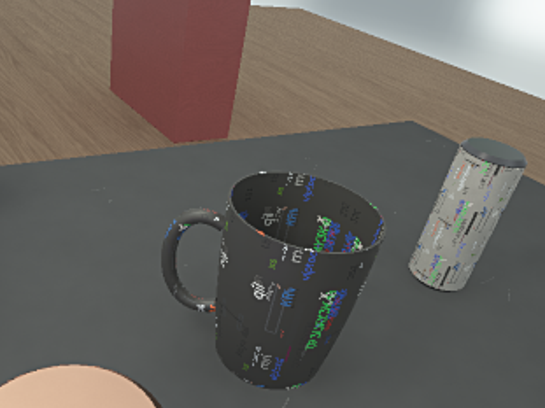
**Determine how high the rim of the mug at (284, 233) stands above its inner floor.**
around 11.1 centimetres

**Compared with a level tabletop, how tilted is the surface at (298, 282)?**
around 88°

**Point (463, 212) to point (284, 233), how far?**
around 16.5 centimetres

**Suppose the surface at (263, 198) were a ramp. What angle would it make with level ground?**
around 89°

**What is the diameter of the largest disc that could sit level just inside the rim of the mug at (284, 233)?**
around 9.4 centimetres

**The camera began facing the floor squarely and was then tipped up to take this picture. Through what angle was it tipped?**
around 62°

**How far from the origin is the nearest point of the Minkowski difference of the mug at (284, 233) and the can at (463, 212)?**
around 13.5 centimetres

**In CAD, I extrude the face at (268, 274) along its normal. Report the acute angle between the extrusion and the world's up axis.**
around 88°

